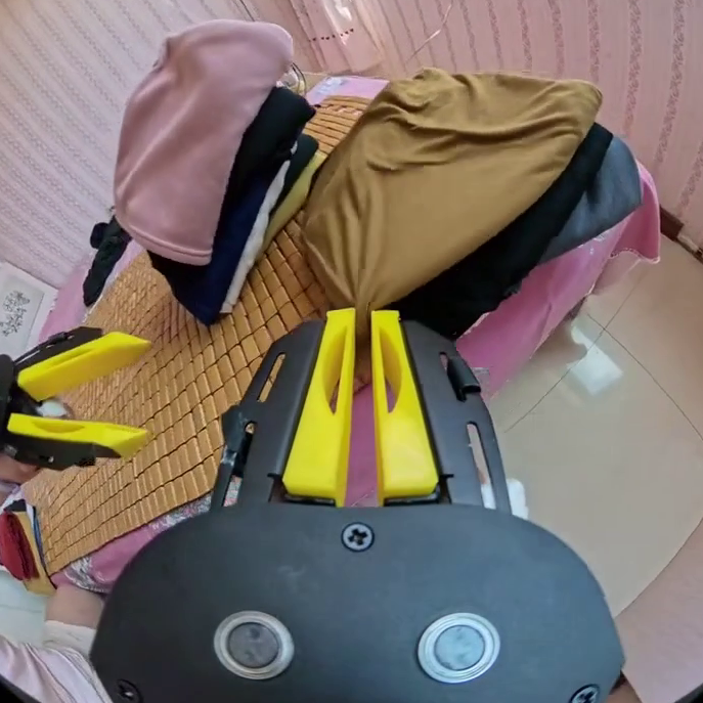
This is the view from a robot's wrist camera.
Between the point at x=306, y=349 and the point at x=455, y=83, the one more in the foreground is the point at x=306, y=349.
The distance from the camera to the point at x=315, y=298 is twelve inches.
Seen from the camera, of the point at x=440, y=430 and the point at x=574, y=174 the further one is the point at x=574, y=174.
